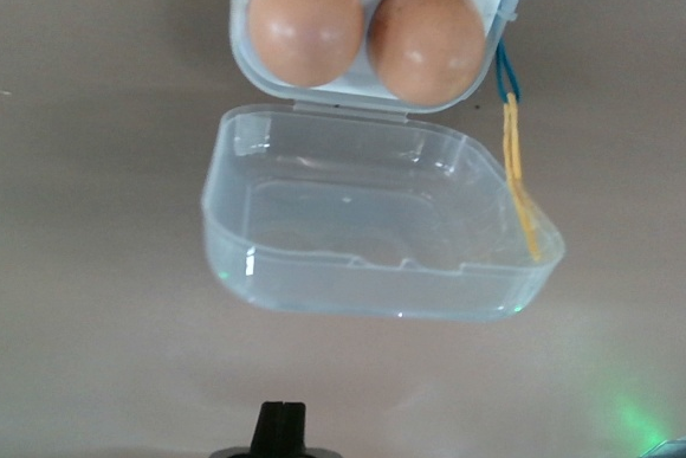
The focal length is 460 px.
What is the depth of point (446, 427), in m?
0.470
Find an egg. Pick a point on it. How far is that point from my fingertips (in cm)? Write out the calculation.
Where the fingertips would meet: pixel (282, 429), depth: about 16.4 cm
Egg: pixel (305, 8), depth: about 15.0 cm
Forward = object depth - fingertip depth = 15.0 - 16.4 = -1.4 cm
Right of the fingertips: about 0.9 cm
Down from the fingertips: about -14.4 cm
Total distance = sqrt(forward^2 + right^2 + down^2) = sqrt((-1.4)^2 + 0.9^2 + (-14.4)^2) = 14.5 cm
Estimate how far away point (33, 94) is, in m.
0.208
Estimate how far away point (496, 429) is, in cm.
48.0
